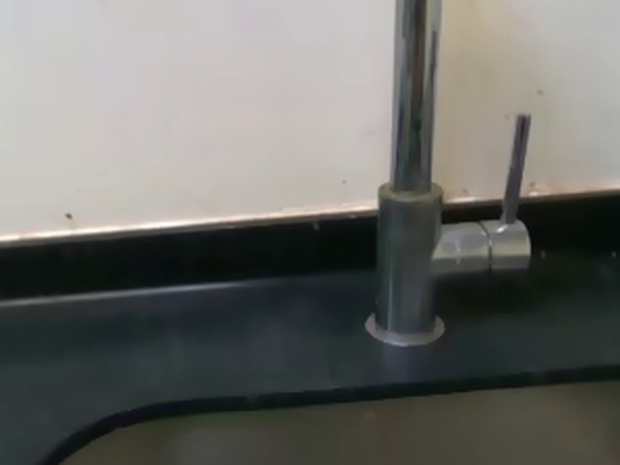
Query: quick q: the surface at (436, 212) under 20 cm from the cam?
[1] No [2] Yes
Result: 1
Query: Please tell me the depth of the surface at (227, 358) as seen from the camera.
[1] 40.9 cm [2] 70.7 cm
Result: 1
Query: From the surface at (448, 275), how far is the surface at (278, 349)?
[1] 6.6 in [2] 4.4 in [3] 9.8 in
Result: 2
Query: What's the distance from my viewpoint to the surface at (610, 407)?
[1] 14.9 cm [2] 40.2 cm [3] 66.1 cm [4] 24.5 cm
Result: 2
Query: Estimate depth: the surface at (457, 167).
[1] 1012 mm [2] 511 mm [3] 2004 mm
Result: 2
